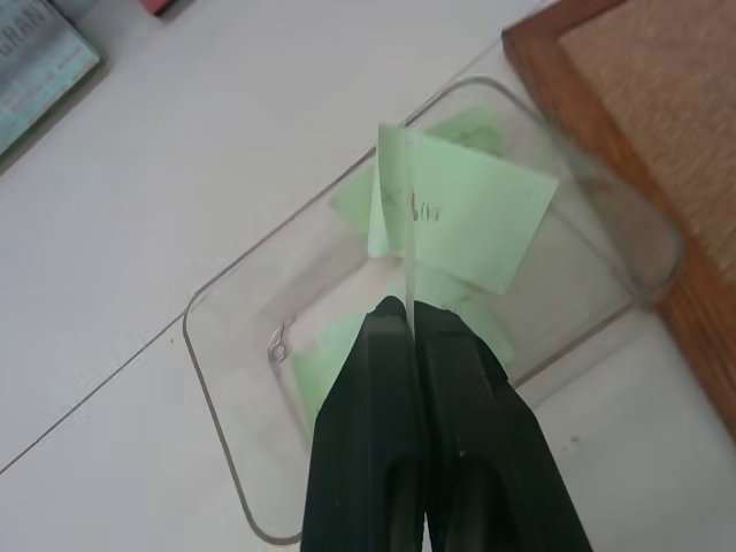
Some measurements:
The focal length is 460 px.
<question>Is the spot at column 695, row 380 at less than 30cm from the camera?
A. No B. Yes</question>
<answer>B</answer>
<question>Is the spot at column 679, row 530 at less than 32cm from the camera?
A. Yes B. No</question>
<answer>A</answer>
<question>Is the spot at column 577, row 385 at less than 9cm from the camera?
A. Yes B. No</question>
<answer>B</answer>
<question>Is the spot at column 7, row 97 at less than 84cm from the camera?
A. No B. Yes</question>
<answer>B</answer>
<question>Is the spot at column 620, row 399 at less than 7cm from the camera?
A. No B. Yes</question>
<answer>A</answer>
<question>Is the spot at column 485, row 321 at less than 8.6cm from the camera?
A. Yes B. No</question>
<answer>B</answer>
